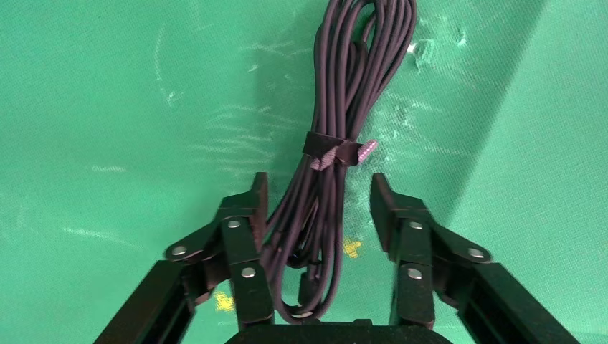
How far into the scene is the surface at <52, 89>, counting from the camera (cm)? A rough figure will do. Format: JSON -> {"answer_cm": 18}
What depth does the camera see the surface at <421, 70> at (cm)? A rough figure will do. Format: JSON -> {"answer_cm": 18}
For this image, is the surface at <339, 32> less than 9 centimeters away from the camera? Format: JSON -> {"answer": false}
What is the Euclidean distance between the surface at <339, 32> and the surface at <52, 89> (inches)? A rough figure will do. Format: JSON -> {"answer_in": 7}
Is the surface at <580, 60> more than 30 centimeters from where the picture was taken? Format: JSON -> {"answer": false}
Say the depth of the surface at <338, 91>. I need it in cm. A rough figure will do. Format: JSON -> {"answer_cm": 16}
